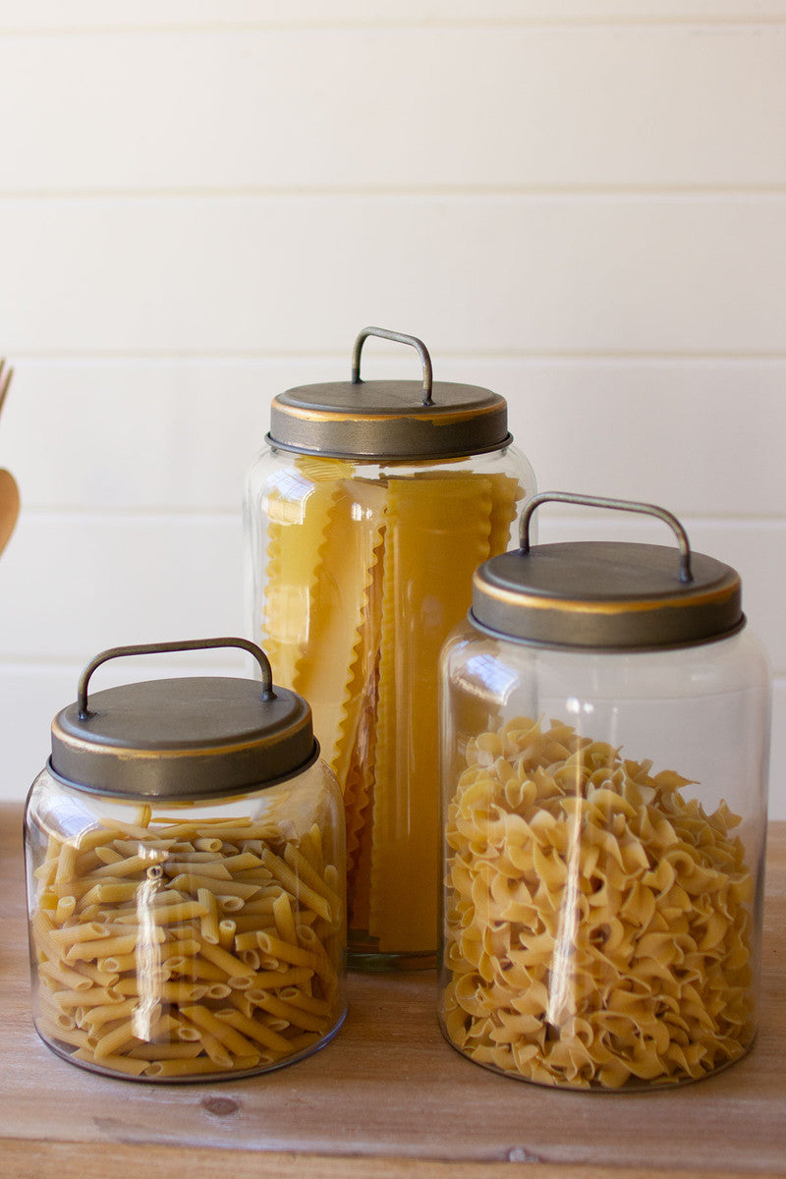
> What would a ruler say the metal lid at [607, 590] is, lengthwise in millimeters? A rough figure will do.
124
> Which of the two, the lasagna noodle at [412, 690] or the glass jar at [377, 606], is bigger when measured along its longest axis?
glass jar
> How much distance separates the camera from the lasagna noodle at [412, 690] in millimeters? A rough figure will do.
1072
> Depth of the glass jar at [377, 606] from the viewer in millimeters? A rough figure will do.
1065
